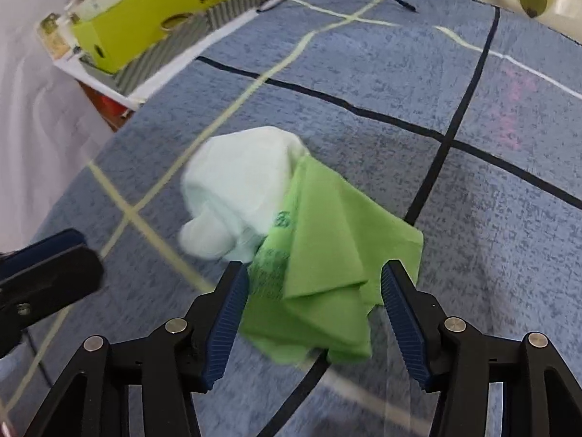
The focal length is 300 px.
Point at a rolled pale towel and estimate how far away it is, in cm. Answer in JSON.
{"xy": [242, 196], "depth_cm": 11.9}
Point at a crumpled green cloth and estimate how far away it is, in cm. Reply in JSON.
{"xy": [338, 263], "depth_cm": 10.7}
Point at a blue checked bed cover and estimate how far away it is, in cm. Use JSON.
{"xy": [506, 210], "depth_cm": 13.3}
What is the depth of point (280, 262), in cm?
10.8
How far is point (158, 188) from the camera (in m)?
0.174
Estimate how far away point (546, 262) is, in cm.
11.4
